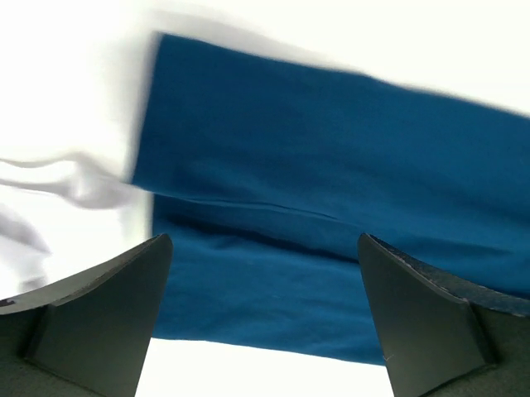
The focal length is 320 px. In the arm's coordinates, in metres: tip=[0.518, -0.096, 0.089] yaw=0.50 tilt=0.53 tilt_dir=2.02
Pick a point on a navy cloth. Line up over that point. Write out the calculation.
Navy cloth: at (273, 160)
Spot straight below the gripper: (253, 187)
Gap right in the picture ≈ 0.013 m
Gap up in the picture ≈ 0.018 m
Picture right, in the arm's axes = (cos(yaw), sin(yaw)) = (cos(0.50), sin(0.50)) = (0.878, 0.479)
Picture up, in the arm's axes = (-sin(yaw), cos(yaw)) = (-0.479, 0.878)
Move = gap right × picture right + gap up × picture up = 0.013 × (0.878, 0.479) + 0.018 × (-0.479, 0.878) = (0.003, 0.022) m
Goal = tip + move = (0.518, -0.096) + (0.003, 0.022) = (0.521, -0.074) m
Length of the move = √(0.003² + 0.022²) = 0.022 m
Already lined up (within 0.02 m)? 0.022 ≥ 0.02, so no
